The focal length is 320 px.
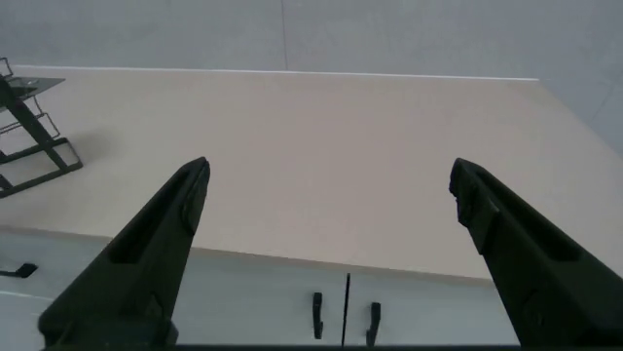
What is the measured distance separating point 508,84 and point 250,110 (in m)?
0.549

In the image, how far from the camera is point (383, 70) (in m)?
0.739

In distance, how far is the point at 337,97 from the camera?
0.643 meters

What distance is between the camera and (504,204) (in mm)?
94

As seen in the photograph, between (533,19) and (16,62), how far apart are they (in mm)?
1309

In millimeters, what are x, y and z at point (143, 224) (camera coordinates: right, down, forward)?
(-44, 13, 86)

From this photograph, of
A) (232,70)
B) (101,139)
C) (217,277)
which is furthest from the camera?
(232,70)

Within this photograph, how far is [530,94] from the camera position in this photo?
24.97 inches

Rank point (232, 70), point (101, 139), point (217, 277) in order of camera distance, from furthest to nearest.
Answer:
point (232, 70) > point (101, 139) > point (217, 277)

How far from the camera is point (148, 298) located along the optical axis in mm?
73

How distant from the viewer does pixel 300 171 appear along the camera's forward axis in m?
0.466

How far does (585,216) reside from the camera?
386 mm

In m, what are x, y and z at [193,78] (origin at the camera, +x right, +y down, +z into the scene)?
(-0.271, -0.228, 0.750)

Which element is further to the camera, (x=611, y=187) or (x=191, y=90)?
(x=191, y=90)

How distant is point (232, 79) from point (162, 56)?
8.78 inches

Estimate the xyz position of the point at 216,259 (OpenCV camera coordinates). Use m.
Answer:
(-0.110, 0.102, 0.383)

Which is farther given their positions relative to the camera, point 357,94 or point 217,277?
point 357,94

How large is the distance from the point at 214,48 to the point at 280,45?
0.548ft

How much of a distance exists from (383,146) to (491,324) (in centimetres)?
28.0

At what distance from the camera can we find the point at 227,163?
486mm

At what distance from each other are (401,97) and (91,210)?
1.843 feet

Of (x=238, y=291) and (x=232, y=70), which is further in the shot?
(x=232, y=70)

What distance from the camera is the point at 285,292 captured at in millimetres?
421
